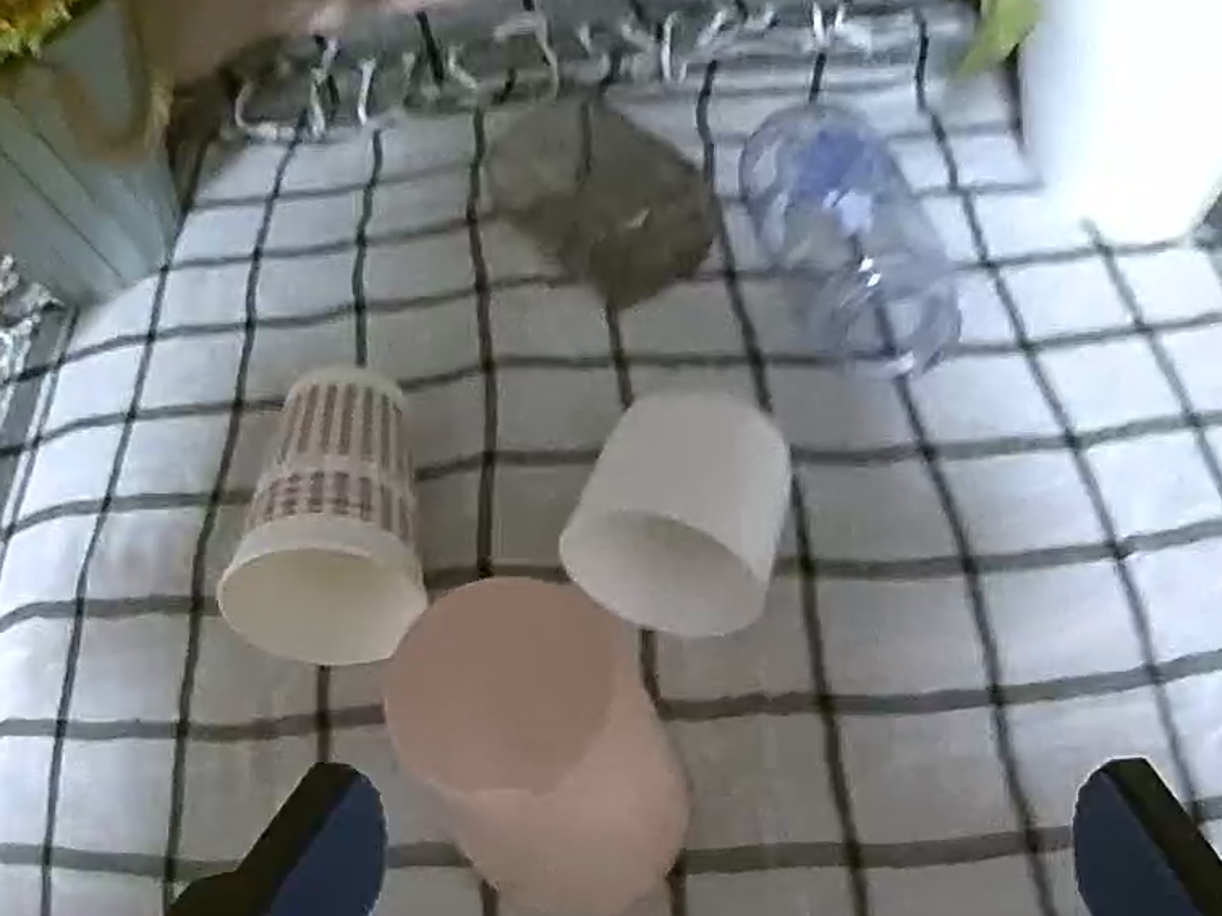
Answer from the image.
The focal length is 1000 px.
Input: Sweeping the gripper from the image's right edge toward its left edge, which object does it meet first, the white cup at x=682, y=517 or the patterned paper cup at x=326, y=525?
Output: the white cup
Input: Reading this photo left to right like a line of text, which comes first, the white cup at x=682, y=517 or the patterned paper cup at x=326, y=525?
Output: the patterned paper cup
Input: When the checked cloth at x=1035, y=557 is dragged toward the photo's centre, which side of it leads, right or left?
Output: left
